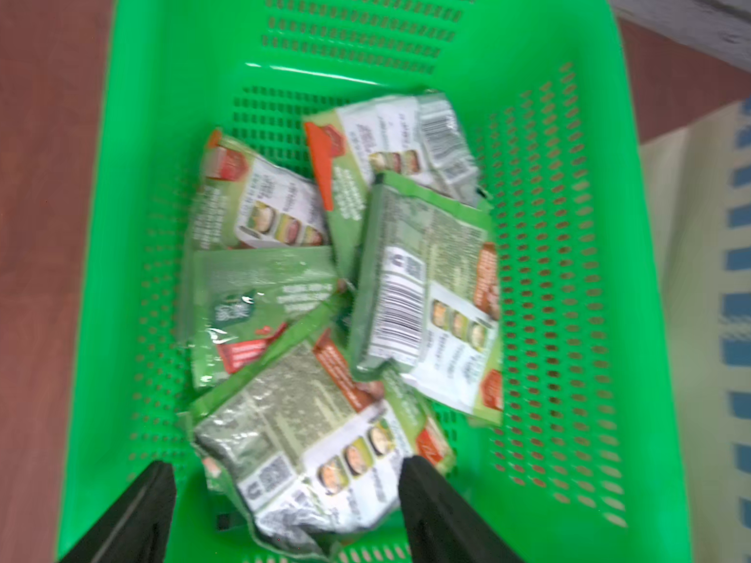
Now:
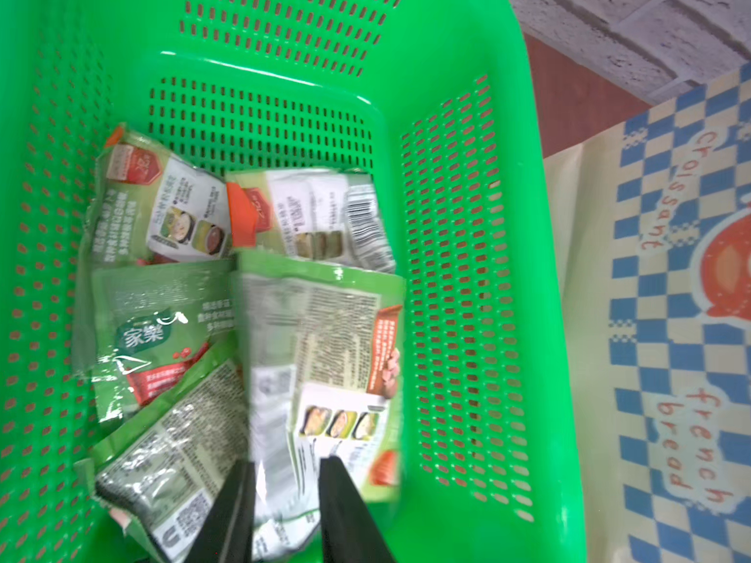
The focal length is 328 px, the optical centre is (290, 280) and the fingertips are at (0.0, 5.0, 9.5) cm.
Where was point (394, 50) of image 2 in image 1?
[470, 45]
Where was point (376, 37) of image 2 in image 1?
[450, 34]
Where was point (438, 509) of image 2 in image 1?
[513, 508]
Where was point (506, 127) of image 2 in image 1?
[595, 113]
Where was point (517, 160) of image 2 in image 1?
[607, 147]
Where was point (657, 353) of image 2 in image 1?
out of view
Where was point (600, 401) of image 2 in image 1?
[709, 406]
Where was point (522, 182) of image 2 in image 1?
[613, 169]
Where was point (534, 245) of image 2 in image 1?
[626, 234]
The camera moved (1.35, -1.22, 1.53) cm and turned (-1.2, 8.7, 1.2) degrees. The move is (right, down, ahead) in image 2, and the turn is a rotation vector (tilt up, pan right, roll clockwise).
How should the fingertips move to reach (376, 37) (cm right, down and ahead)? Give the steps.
In image 1: (450, 34)
Lens distortion: small, but non-square pixels can throw off triangulation
Depth by eye ≈ 22.5 cm
Right of the camera ≈ 5.9 cm
Down from the camera ≈ -15.6 cm
Offset = (right, down, depth) - fingertips = (5.9, -15.6, 22.5) - (0.0, 5.0, 9.5) = (5.9, -20.6, 13.0) cm
Between the fingers? no
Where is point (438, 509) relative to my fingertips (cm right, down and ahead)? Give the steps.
In image 1: (513, 508)
Lens distortion: small
Without the rotation = (513, 508) rotated by (1.2, -8.7, -1.2) degrees = (448, 476)
Parallax in y = 476 - 509 = -33 px
Pixels from centre = 476 - 280 = 196 px
Depth = (focal length × move down - pixels from centre × move ahead) / parallax = (328 × (-1.22) - 196 × 1.53) / (-33) = (-400.16 - 299.88) / (-33) = -700.04 / (-33) = 21.2 cm
Right of the camera ≈ 9.6 cm
Down from the camera ≈ 13.8 cm
Offset = (right, down, depth) - fingertips = (9.6, 13.8, 21.2) - (0.0, 5.0, 9.5) = (9.6, 8.8, 11.7) cm
Between the fingers? no
